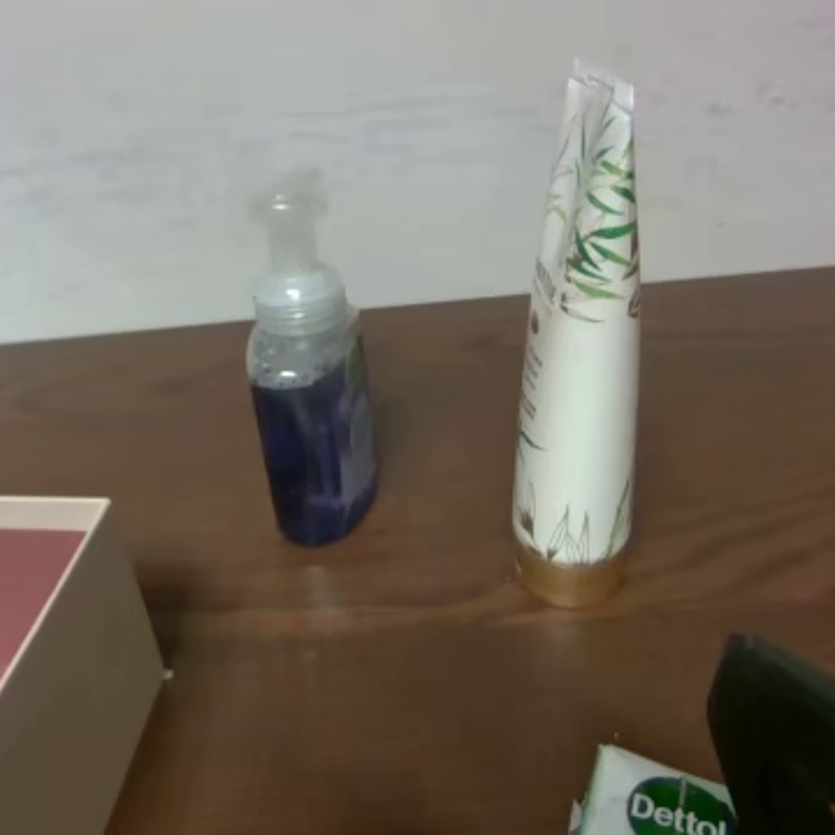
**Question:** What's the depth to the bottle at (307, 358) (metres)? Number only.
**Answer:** 0.326

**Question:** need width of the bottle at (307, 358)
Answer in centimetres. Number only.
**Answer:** 5.3

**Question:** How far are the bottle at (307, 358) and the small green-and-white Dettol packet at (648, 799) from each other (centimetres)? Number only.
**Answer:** 20.3

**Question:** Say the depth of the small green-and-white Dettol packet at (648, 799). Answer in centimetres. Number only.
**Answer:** 21.6

